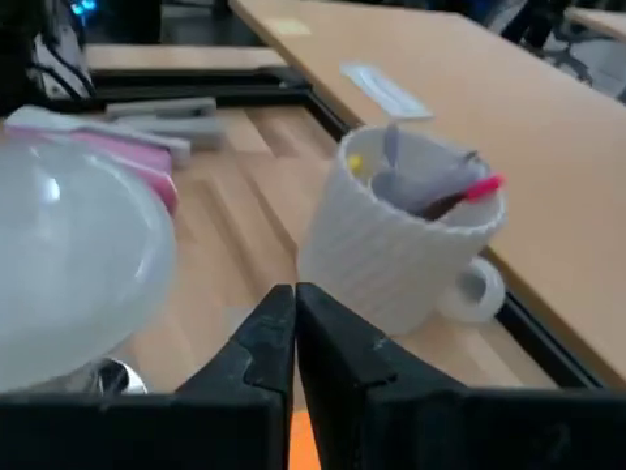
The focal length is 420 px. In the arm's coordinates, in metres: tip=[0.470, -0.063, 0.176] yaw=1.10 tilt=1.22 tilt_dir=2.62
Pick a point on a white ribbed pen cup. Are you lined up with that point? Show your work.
White ribbed pen cup: at (384, 256)
Where the gripper would land if it went straight down: below the image
Error right in the image ≈ 0.083 m
Error up in the image ≈ 0.122 m
Image right, in the arm's axes = (cos(yaw), sin(yaw)) = (cos(1.10), sin(1.10)) = (0.454, 0.891)
Image up, in the arm's axes = (-sin(yaw), cos(yaw)) = (-0.891, 0.454)
Move = error right * image right + error up * image up = 0.083 * (0.454, 0.891) + 0.122 * (-0.891, 0.454) = (-0.071, 0.129) m
New position = tip + move = (0.470, -0.063) + (-0.071, 0.129) = (0.399, 0.066) m
Length of the move = sqrt((-0.071)^2 + 0.129^2) = 0.147 m
Lined up (within 0.02 m)? 0.147 >= 0.02, so no
